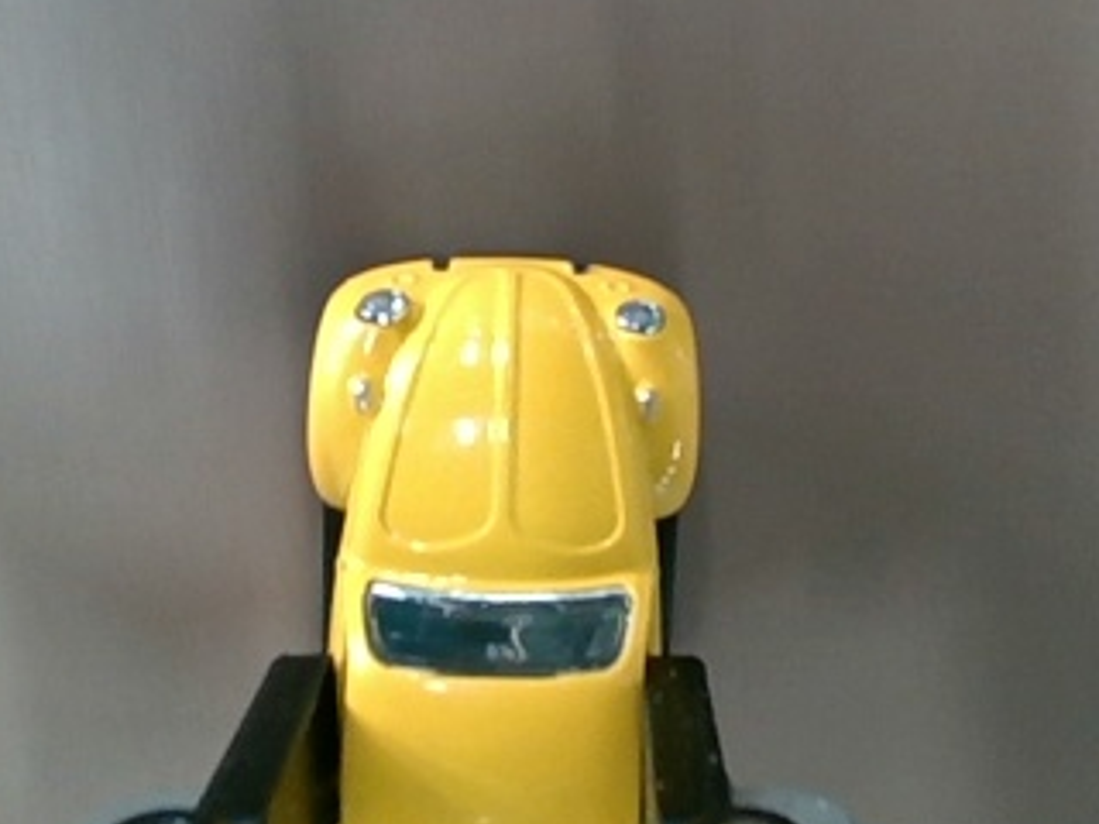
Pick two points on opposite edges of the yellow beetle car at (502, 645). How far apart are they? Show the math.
Real size ≈ 3.6 cm
Edge pixels: (331, 645), (661, 645)
Size in pixels = 661 - 331 = 330 px
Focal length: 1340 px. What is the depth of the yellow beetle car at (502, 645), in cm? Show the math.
Distance from the camera = focal length * real size / size in pixels = 1340 * 3.6 / 330 = 14.6 cm
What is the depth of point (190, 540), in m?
0.176
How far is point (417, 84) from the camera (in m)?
0.171
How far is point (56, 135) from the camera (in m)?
0.167
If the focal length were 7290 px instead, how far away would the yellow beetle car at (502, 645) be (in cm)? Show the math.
Distance from the camera = focal length * real size / size in pixels = 7290 * 3.6 / 330 = 79.5 cm
